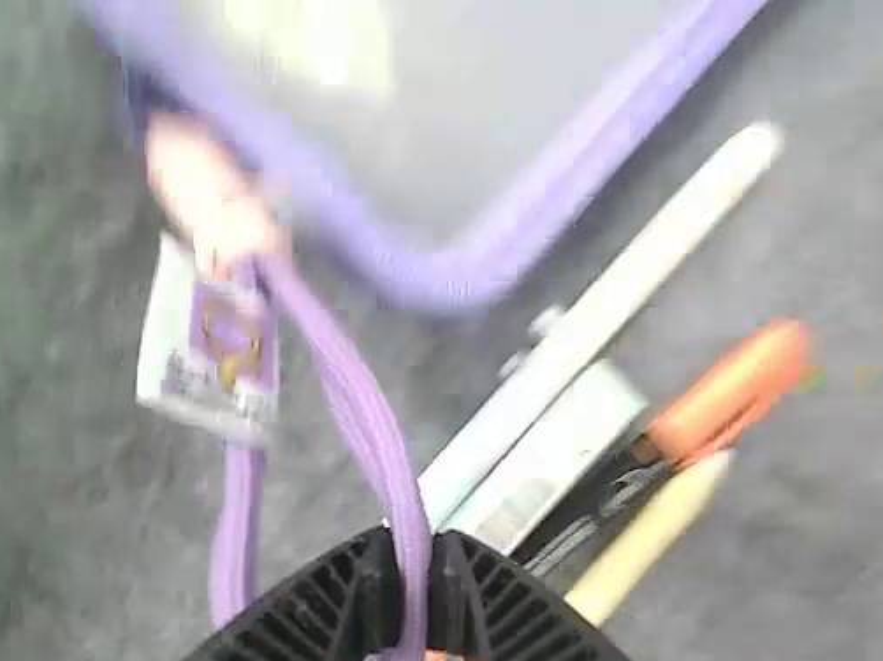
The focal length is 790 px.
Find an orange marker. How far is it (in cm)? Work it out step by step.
Pixel: (725, 391)
Opposite edges: (647, 424), (685, 468)
Size in pixels = sqrt((685 - 647)^2 + (468 - 424)^2) = 58 px
Real size: about 1.4 cm
Depth = focal length * real size / size in pixels = 790 * 1.4 / 58 = 19.1 cm
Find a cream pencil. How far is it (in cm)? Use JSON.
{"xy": [646, 528], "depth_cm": 20.0}
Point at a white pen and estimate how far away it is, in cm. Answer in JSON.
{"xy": [637, 264], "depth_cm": 19.7}
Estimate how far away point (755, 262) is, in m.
0.205
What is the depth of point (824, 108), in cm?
20.3
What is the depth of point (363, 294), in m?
0.200
